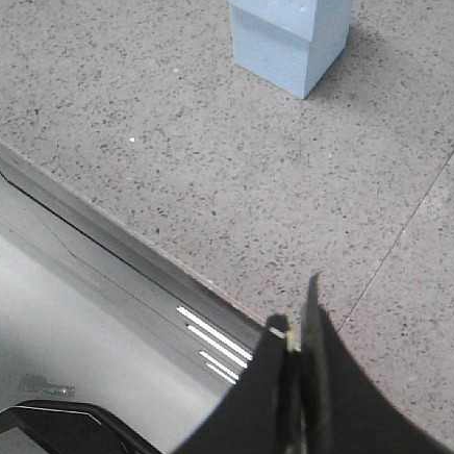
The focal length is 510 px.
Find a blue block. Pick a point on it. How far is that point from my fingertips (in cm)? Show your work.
Where the fingertips would meet: pixel (302, 352), depth ≈ 11.7 cm
Blue block: pixel (291, 18), depth ≈ 29.8 cm
Forward = object depth - fingertip depth = 29.8 - 11.7 = 18.1 cm
Right of the fingertips ≈ -0.2 cm
Down from the fingertips ≈ -14.4 cm
Distance = √(forward² + right² + down²) = √(18.1² + (-0.2)² + (-14.4)²) = 23.1 cm
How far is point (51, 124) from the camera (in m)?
0.336
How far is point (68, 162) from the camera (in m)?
0.325
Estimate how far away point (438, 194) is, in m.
0.331
